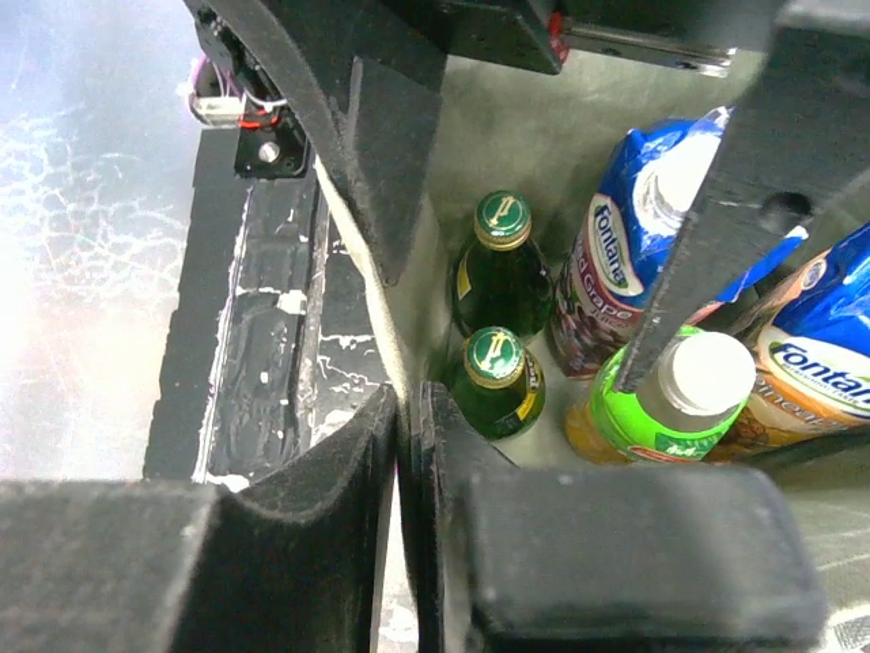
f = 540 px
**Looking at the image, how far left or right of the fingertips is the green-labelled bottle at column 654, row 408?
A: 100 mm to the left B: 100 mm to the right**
B

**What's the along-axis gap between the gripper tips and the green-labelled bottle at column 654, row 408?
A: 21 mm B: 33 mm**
B

